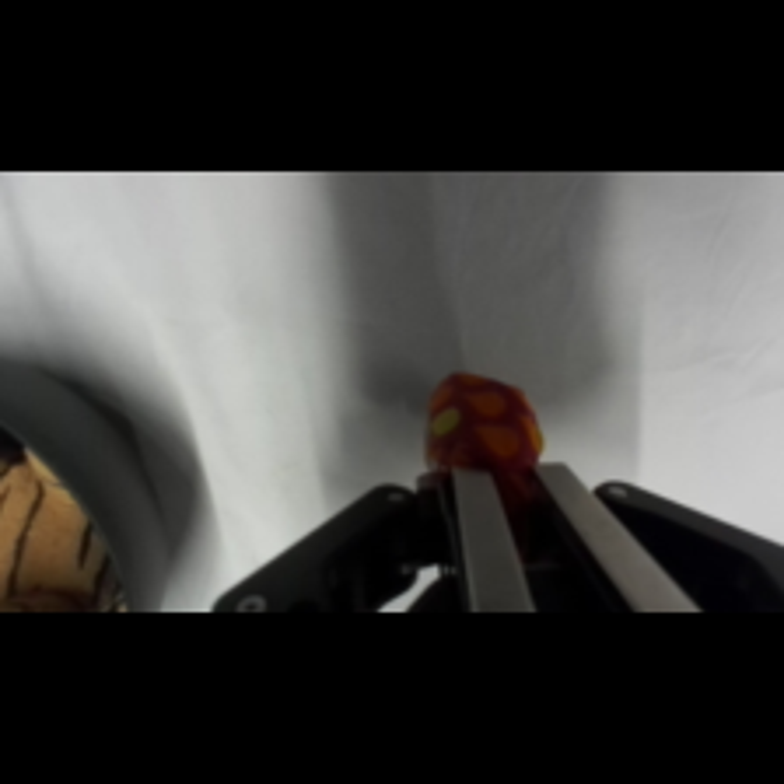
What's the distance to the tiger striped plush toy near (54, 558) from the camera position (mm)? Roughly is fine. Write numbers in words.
One hundred fifty-one millimetres.
